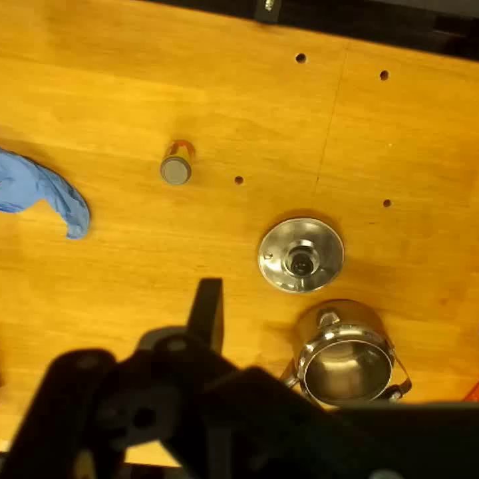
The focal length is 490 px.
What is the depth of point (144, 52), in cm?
45.2
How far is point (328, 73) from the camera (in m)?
0.461
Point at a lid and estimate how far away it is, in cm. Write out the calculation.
Location: (302, 250)
Endpoints: (258, 255), (343, 255)
Apparent size = 343 − 258 = 85 px
Physical size ≈ 9.3 cm
Distance = focal length × physical size / apparent size = 490 × 9.3 / 85 = 53.6 cm
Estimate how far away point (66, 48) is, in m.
0.451
